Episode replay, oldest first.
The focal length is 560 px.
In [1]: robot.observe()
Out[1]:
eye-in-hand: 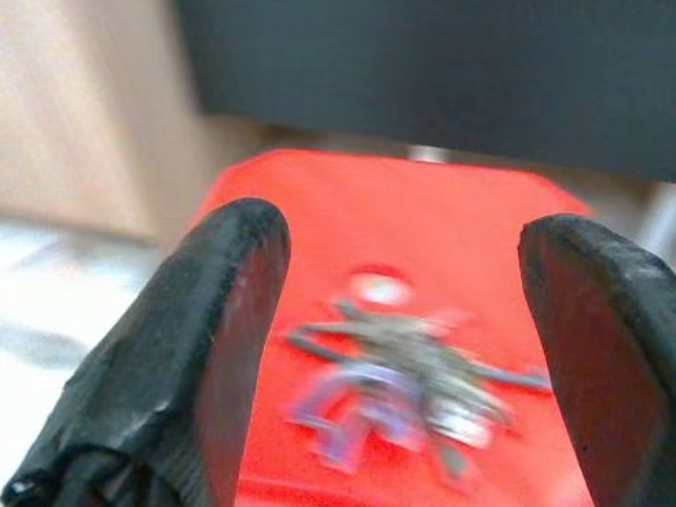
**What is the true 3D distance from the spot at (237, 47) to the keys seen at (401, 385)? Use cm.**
Around 65.6cm.

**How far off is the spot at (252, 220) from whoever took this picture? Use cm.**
Around 8.5cm.

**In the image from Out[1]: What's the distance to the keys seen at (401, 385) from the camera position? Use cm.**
Around 25.1cm.

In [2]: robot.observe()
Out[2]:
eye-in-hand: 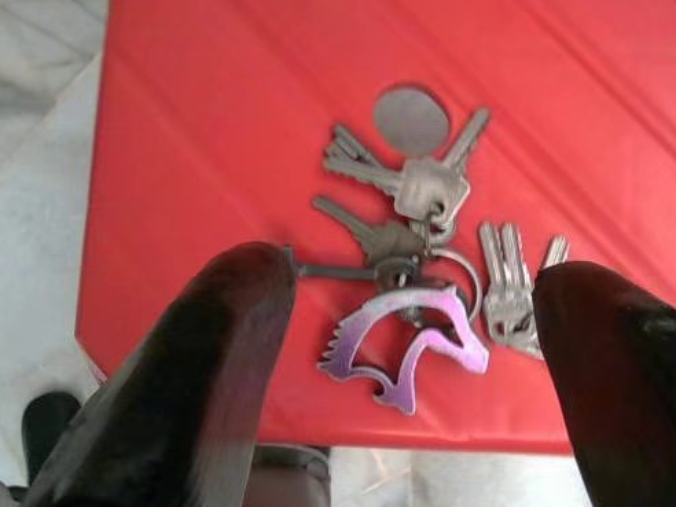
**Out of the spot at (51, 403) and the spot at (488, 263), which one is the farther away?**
The spot at (51, 403).

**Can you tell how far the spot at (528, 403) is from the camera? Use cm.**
Around 18.7cm.

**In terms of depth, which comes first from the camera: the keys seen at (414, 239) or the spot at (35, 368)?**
The keys seen at (414, 239).

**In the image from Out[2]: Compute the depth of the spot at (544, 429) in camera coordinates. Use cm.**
Around 18.6cm.

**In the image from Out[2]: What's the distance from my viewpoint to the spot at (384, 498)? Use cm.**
Around 61.0cm.

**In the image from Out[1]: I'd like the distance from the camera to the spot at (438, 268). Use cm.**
Around 32.4cm.

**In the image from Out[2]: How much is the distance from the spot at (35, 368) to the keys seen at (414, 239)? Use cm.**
Around 60.3cm.

